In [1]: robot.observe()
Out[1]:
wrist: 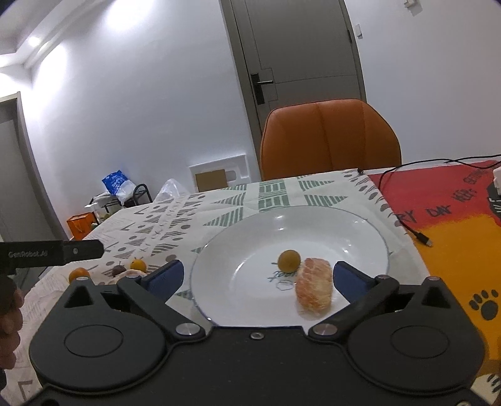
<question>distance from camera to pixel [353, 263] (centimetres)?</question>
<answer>Roughly 23.9 cm from the viewpoint.</answer>
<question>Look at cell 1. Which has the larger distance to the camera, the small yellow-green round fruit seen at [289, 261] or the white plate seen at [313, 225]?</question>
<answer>Farther: the white plate</answer>
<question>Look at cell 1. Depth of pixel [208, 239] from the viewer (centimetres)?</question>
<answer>36.3 cm, roughly.</answer>
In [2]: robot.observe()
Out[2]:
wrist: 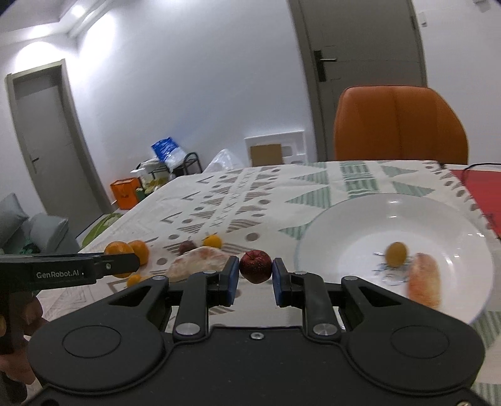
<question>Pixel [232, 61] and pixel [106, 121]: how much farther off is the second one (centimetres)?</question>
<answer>That's about 60.6 cm.</answer>
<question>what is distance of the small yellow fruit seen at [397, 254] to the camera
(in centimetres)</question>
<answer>The camera is 20.5 cm from the small yellow fruit seen at [397, 254].</answer>
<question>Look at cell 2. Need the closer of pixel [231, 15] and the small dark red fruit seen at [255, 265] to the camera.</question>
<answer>The nearer one is the small dark red fruit seen at [255, 265].</answer>
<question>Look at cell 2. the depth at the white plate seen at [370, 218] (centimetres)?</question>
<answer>Around 26.6 cm.</answer>
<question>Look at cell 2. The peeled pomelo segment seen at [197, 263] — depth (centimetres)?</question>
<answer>Its depth is about 27.6 cm.</answer>
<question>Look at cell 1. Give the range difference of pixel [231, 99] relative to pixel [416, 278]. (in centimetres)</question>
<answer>Roughly 140.7 cm.</answer>
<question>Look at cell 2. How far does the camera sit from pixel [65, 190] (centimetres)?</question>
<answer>That's 202.2 cm.</answer>
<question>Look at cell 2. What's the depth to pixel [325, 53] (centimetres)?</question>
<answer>Maybe 131.0 cm.</answer>
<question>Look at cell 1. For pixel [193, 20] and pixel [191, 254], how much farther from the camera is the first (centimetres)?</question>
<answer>by 98.2 cm</answer>
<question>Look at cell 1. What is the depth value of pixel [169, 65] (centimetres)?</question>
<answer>Estimated at 149.3 cm.</answer>
